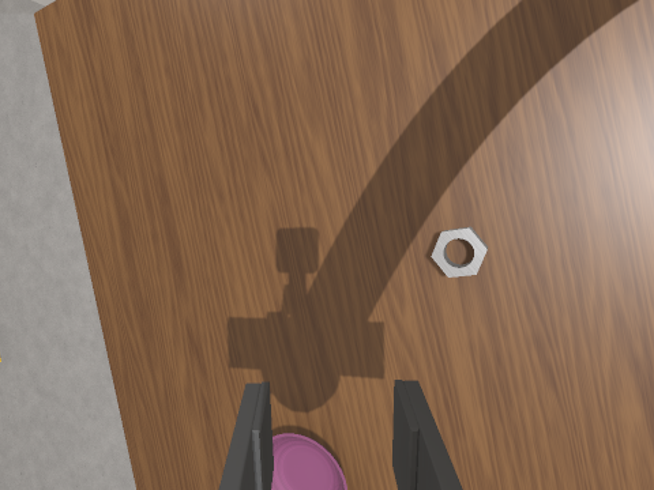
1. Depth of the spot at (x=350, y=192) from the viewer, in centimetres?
43.1cm from the camera.
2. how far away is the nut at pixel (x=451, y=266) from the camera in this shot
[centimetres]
Close to 38.5cm.
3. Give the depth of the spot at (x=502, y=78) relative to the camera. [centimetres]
It's roughly 37.7cm from the lens.
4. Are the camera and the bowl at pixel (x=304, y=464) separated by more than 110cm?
no
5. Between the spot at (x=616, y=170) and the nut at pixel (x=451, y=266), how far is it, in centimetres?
My estimate is 13.9cm.
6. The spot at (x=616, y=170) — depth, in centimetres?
The spot at (x=616, y=170) sits about 35.6cm away.
